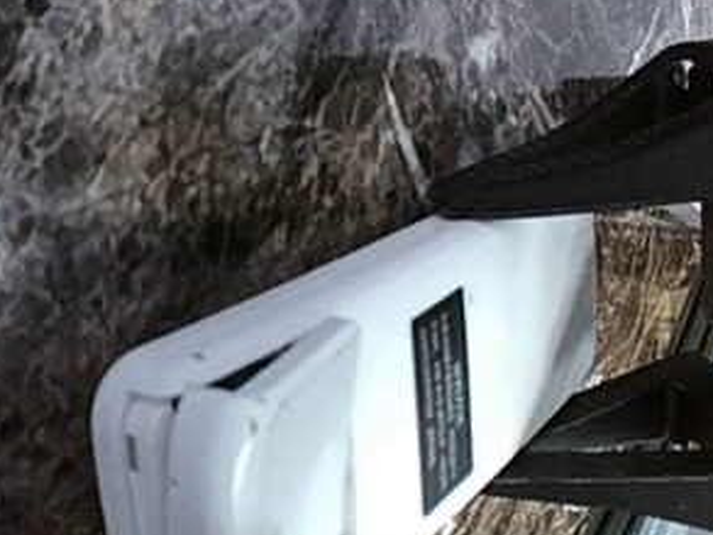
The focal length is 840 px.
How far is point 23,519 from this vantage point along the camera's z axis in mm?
98

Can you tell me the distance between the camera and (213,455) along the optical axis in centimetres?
8.7

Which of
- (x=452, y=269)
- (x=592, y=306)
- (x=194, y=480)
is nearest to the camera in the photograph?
(x=194, y=480)

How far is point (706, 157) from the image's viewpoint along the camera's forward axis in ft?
0.447

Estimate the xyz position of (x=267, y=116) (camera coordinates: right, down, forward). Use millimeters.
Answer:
(-14, -23, 126)

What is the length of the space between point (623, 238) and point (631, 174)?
130 millimetres

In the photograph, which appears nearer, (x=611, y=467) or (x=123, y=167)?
(x=123, y=167)

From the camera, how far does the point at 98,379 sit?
10.6 cm

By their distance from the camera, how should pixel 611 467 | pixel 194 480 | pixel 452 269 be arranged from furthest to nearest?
pixel 611 467
pixel 452 269
pixel 194 480

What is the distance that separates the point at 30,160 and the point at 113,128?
0.013 meters

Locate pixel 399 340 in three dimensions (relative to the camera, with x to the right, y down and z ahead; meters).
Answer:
(0.007, 0.011, 0.129)

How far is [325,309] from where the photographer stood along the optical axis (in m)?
0.117

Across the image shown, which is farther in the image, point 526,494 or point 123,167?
point 526,494

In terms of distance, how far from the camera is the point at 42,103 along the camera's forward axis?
0.094 meters

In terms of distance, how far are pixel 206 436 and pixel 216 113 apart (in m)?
0.050

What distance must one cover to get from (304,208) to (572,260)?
0.233 feet

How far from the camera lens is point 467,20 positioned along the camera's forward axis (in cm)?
17.2

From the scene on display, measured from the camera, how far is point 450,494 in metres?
0.148

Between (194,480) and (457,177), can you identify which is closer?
(194,480)

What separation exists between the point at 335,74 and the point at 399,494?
0.070m

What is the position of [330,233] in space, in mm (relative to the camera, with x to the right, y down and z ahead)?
(-4, -6, 141)

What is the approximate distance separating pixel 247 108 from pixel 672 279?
24.5cm

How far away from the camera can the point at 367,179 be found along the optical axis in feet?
0.485
